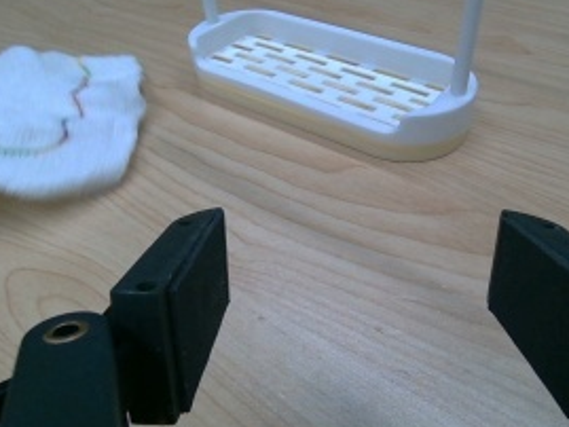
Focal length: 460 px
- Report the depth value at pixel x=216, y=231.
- 99mm
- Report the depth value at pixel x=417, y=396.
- 132mm
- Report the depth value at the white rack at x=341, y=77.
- 247mm
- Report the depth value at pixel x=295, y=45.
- 278mm
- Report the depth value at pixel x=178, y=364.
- 75mm
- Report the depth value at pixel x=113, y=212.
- 203mm
